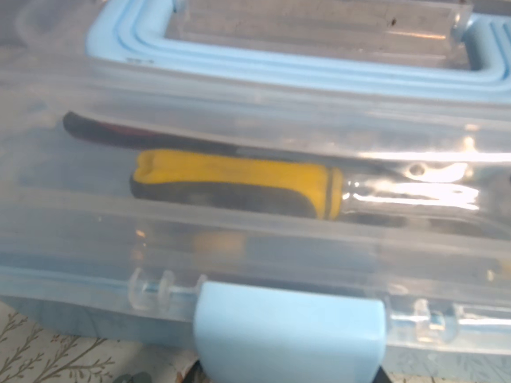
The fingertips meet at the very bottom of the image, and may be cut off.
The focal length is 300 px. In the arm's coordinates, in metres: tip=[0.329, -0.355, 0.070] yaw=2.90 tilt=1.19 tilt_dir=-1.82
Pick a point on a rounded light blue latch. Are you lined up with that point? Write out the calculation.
Rounded light blue latch: pixel (290, 339)
Going straight down, the gripper lands at: (281, 378)
Gap right in the picture ≈ 0.001 m
Gap up in the picture ≈ -0.002 m
Picture right, in the arm's axes = (cos(yaw), sin(yaw)) = (cos(2.90), sin(2.90)) = (-0.971, 0.239)
Picture up, in the arm's axes = (-sin(yaw), cos(yaw)) = (-0.239, -0.971)
Move = gap right × picture right + gap up × picture up = 0.001 × (-0.971, 0.239) + (-0.002) × (-0.239, -0.971) = (0.000, 0.002) m
New position = tip + move = (0.329, -0.355) + (0.000, 0.002) = (0.329, -0.353) m
Distance to move = √(0.000² + 0.002²) = 0.002 m
Lined up (within 0.02 m)? 0.002 < 0.02, so yes
